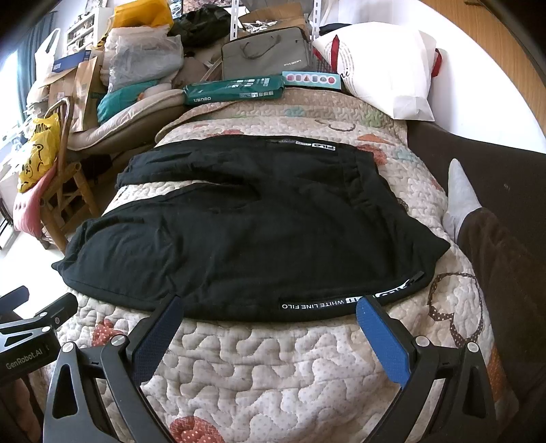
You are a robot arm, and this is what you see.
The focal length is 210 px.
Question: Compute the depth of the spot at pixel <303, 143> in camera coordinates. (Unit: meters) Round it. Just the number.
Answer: 0.38

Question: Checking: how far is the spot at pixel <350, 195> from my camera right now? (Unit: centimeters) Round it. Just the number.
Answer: 28

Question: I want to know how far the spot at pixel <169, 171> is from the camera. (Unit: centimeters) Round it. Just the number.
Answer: 30

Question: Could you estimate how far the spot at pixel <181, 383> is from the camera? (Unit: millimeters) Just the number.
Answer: 121

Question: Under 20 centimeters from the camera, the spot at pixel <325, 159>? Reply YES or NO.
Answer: NO.

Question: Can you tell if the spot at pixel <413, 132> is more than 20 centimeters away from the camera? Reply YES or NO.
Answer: YES.

